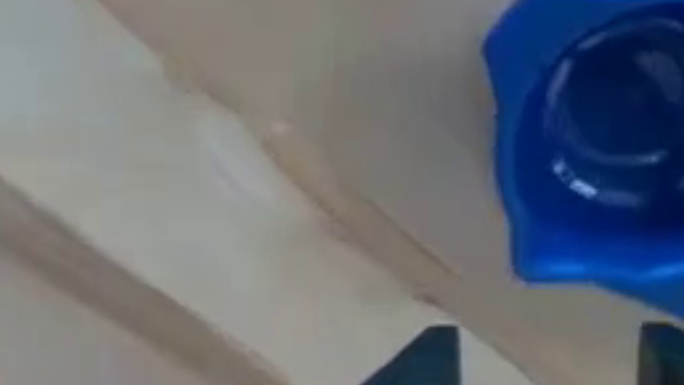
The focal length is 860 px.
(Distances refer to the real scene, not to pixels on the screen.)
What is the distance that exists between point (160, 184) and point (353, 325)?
49 millimetres

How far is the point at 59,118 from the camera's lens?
0.163 metres

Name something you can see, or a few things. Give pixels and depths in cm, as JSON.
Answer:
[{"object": "single blue cup", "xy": [664, 144], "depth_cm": 15.3}]

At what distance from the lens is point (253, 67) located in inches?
6.13

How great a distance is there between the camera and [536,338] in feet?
0.597

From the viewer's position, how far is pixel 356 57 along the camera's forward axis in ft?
0.504

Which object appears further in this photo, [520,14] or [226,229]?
[226,229]

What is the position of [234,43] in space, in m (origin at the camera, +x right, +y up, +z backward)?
(-0.018, 0.026, -0.154)

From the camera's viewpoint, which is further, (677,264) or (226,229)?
(226,229)

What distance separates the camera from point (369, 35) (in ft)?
0.497

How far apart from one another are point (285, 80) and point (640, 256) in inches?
2.77

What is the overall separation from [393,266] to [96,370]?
0.222 ft

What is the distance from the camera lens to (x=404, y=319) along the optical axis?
181 millimetres

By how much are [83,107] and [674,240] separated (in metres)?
0.108

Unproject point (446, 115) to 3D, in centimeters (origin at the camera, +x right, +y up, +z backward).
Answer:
(2.0, 1.4, -15.8)

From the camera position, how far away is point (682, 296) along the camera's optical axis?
148 millimetres

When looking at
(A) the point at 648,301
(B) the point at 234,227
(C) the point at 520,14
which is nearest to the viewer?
(C) the point at 520,14

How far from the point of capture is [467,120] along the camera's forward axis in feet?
0.519
